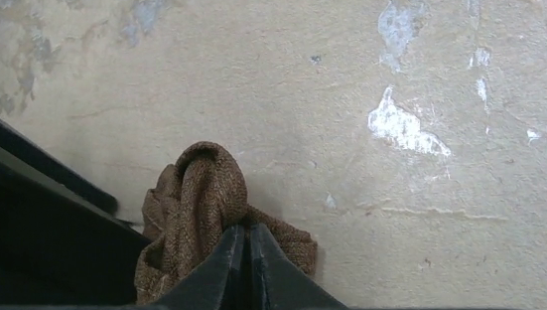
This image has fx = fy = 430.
Operator: What's the distance to the point at (67, 133) from the camera position? I need it in cm.
Robot: 21.8 centimetres
Operator: Can you see whether the point at (177, 18) or the point at (455, 8) is farther from the camera?
Robot: the point at (177, 18)
Operator: Which one's nearer, the point at (539, 18) or the point at (220, 62)?
Robot: the point at (539, 18)
